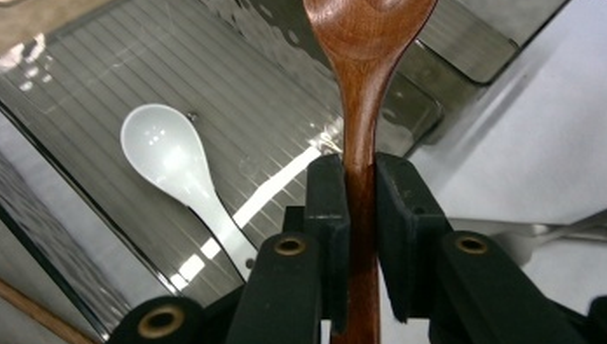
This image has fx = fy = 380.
Between the wooden spoon located at <367, 9> and the white ceramic spoon located at <170, 154>, which is at greater depth?
The white ceramic spoon

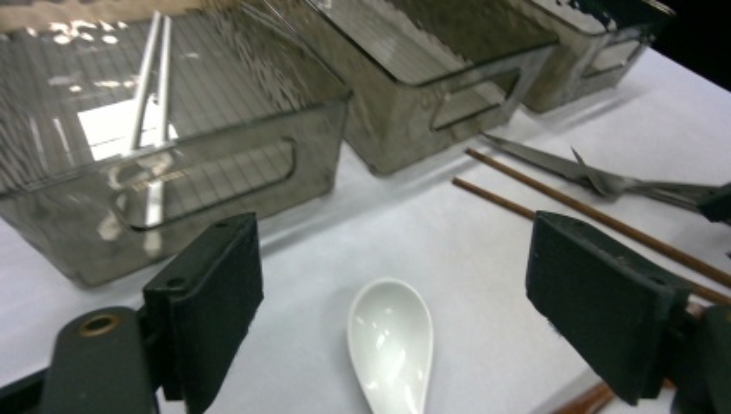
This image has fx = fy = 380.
Between the white ceramic spoon located at <390, 342> and the white counter located at <414, 233>, which is at greater depth?
The white counter

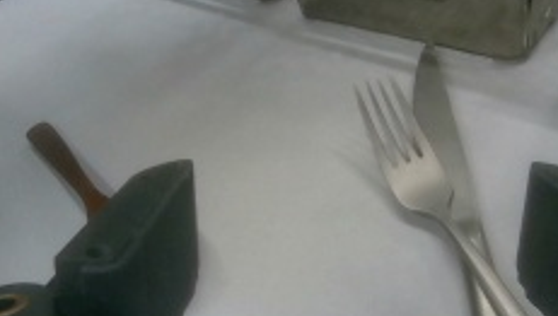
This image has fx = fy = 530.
Between the worktop located at <283, 148> and the fork located at <411, 165>, which is at greater depth?
The worktop

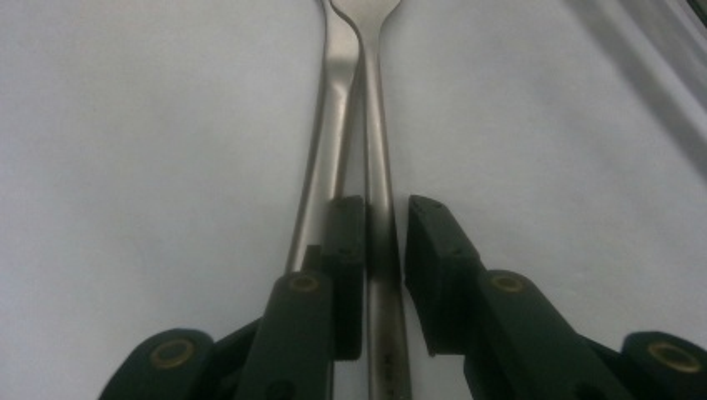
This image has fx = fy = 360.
Between the surface at <160, 60> and the surface at <356, 230>, which is at greater depth?
The surface at <160, 60>

